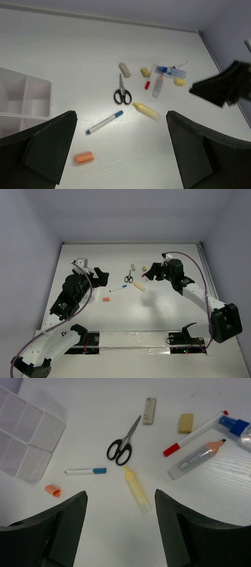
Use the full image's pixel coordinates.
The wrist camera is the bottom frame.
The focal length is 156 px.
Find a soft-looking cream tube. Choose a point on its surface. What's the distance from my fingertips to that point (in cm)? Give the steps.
Where the fingertips would meet: pixel (120, 493), depth ≈ 14.9 cm
Soft-looking cream tube: pixel (137, 490), depth ≈ 29.4 cm
Forward = object depth - fingertip depth = 29.4 - 14.9 = 14.5 cm
Right of the fingertips ≈ 2.6 cm
Down from the fingertips ≈ 1.2 cm
Straight-line distance = √(forward² + right² + down²) = √(14.5² + 2.6² + 1.2²) = 14.8 cm
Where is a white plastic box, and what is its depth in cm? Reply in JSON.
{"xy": [27, 441], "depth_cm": 40.2}
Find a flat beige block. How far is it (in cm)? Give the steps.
Location: (149, 405)
Edges: (147, 425), (151, 397)
Apparent size = √((151 - 147)² + (425 - 397)²) = 28 px
Real size ≈ 5.7 cm
Depth = focal length × real size / apparent size = 156 × 5.7 / 28 = 31.8 cm
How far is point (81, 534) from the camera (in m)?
0.350
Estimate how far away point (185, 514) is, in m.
0.086
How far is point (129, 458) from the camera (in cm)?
32.3
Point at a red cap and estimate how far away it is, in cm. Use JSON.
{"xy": [171, 449], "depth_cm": 28.0}
